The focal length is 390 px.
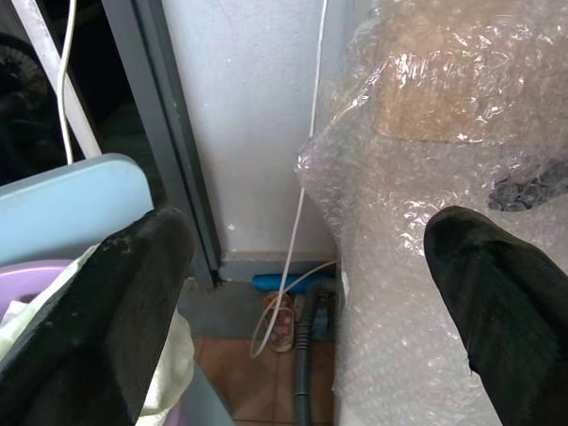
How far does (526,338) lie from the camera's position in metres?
0.064

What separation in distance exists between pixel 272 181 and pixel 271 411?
51.7 cm

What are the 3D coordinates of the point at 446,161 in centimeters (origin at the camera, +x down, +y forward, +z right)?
(-2.5, 18.5, 7.9)

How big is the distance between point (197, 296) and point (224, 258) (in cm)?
13.1

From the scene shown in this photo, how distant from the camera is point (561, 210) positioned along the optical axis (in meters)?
0.183

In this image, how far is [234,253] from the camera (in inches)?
40.35

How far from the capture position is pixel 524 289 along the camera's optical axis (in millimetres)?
66

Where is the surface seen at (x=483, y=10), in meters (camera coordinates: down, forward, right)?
(-0.085, 0.158, 0.084)

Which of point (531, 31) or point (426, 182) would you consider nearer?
point (531, 31)

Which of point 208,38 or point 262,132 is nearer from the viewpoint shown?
point 208,38

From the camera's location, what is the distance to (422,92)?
0.172m

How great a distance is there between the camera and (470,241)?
8.2 cm

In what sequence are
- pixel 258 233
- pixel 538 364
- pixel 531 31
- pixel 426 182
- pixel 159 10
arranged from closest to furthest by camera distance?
pixel 538 364 → pixel 531 31 → pixel 426 182 → pixel 159 10 → pixel 258 233

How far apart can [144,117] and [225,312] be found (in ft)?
1.723

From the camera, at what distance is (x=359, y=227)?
24.2cm

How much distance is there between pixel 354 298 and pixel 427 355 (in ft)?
0.201

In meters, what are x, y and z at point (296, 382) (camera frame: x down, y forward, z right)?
(0.383, 0.869, 0.027)

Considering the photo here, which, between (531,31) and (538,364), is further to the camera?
(531,31)

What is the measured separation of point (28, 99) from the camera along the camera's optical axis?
91.9cm

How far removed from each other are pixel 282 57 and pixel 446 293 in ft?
2.299

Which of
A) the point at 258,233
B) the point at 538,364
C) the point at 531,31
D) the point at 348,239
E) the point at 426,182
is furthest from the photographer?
the point at 258,233

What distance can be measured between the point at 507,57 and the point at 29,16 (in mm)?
925

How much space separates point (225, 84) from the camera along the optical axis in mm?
762
